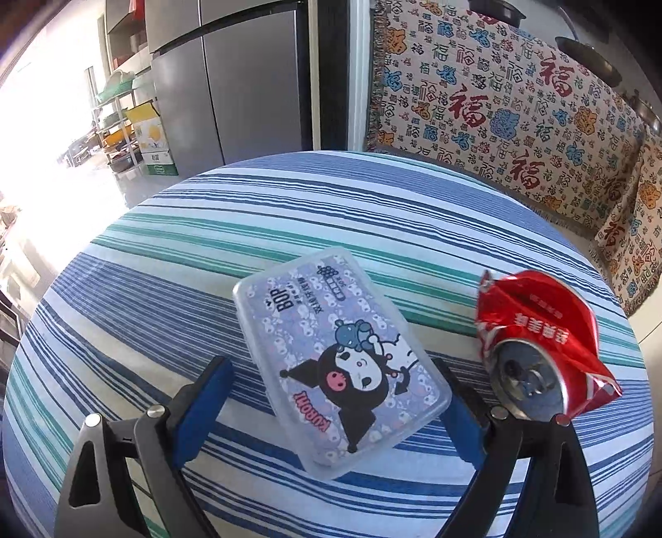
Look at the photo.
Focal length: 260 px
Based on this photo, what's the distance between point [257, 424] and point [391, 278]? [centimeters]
10.4 centimeters
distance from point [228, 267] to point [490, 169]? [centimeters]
85.8 centimeters
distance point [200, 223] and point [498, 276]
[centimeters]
22.0 centimeters
